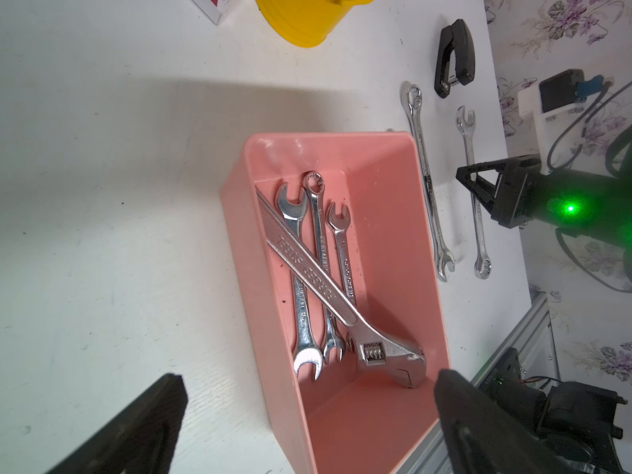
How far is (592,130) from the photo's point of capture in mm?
529

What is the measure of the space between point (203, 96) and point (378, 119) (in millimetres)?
209

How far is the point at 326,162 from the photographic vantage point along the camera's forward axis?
0.245 meters

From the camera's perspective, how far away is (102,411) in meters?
0.170

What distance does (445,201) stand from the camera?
1.351 ft

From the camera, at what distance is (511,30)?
582 millimetres

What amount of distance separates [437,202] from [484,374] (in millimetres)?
290

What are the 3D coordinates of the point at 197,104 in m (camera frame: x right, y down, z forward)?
(-0.095, -0.099, 0.209)

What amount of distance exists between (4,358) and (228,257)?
0.133 m

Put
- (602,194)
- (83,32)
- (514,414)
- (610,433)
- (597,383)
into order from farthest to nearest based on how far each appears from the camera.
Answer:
(597,383), (514,414), (610,433), (602,194), (83,32)

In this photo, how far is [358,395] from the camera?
26.9 centimetres

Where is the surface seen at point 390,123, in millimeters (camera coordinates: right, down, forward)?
(97, -138, 344)

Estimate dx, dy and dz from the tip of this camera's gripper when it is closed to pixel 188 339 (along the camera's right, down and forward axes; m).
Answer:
(-0.095, 0.023, 0.104)

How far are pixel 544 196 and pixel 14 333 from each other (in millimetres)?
454

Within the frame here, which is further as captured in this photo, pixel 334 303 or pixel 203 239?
pixel 334 303

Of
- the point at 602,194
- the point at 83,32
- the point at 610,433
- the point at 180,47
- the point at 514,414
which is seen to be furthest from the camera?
the point at 514,414

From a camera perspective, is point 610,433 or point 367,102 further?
point 610,433

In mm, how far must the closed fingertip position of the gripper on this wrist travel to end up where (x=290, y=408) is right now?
98

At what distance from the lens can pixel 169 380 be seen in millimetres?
88

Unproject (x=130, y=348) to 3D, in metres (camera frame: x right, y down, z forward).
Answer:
(-0.126, 0.071, 0.179)

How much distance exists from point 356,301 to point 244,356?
5.04 inches

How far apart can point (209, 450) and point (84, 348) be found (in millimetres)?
117

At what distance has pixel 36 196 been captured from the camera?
0.156 metres

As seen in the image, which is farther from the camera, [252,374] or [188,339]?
[252,374]

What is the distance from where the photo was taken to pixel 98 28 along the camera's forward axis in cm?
17.5

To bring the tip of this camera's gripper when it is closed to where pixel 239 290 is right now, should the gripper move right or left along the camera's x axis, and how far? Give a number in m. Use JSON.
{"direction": "left", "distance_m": 0.063}

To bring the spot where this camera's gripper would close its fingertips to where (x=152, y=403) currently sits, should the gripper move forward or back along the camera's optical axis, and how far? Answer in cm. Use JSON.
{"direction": "back", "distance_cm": 1.8}
